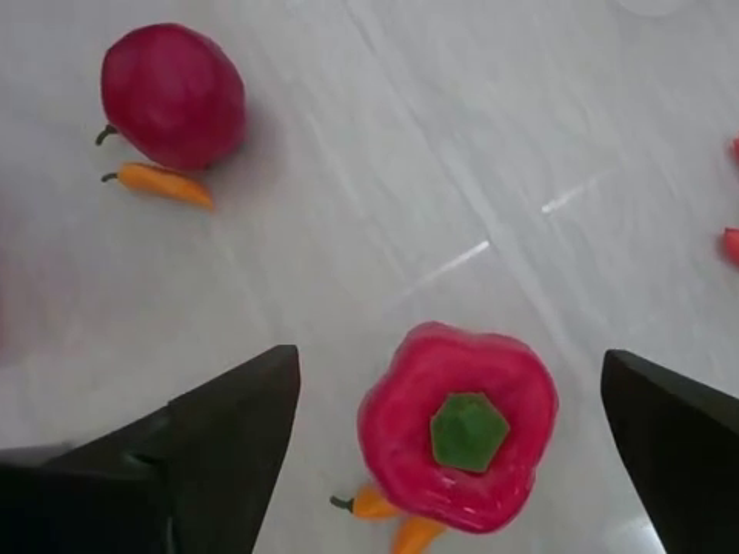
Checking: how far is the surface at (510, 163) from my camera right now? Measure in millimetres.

254mm

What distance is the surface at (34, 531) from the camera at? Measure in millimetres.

42mm

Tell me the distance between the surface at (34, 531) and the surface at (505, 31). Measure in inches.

11in

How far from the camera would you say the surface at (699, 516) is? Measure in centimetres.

7cm

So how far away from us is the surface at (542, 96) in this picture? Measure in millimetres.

257mm

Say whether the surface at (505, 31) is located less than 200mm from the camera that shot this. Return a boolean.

false

